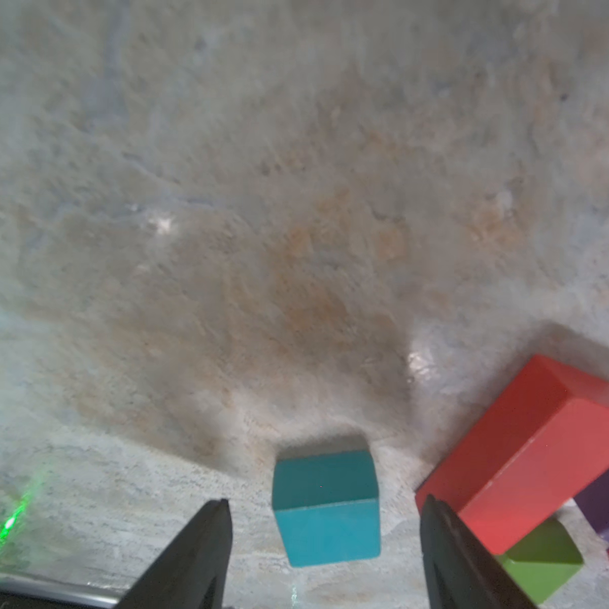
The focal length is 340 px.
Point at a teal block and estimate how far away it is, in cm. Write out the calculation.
Position in the image: (325, 487)
Opposite edges: (320, 455), (333, 562)
Size in pixels = sqrt((333 - 320)^2 + (562 - 455)^2) = 108 px
Actual size ≈ 3.0 cm
Depth = focal length * actual size / size in pixels = 340 * 3.0 / 108 = 9.4 cm
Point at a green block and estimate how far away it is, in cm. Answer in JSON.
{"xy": [541, 561], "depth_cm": 11.3}
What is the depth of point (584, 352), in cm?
8.6
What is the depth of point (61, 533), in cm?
11.1
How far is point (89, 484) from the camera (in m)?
0.100
